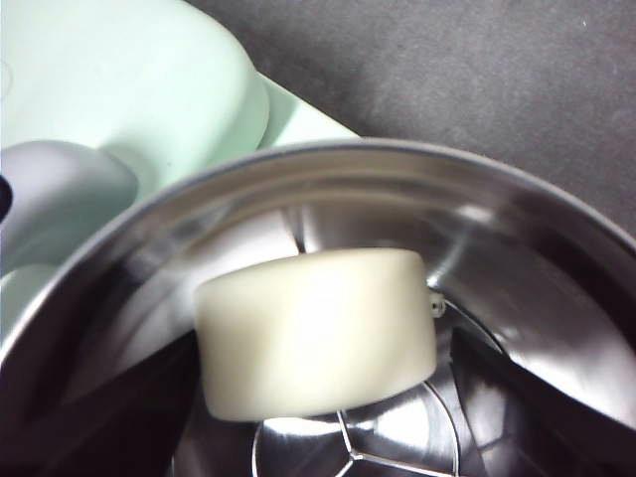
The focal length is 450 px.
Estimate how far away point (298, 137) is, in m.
0.183
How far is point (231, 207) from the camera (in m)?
0.098
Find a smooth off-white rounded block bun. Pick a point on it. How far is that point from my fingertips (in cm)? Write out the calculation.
Where the fingertips would meet: pixel (329, 344), depth: about 12.3 cm
Smooth off-white rounded block bun: pixel (323, 332), depth: about 9.7 cm
Forward = object depth - fingertip depth = 9.7 - 12.3 = -2.6 cm
Right of the fingertips: about -0.2 cm
Down from the fingertips: about -0.9 cm
Distance = sqrt(forward^2 + right^2 + down^2) = sqrt((-2.6)^2 + (-0.2)^2 + (-0.9)^2) = 2.8 cm
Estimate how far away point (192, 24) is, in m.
0.154
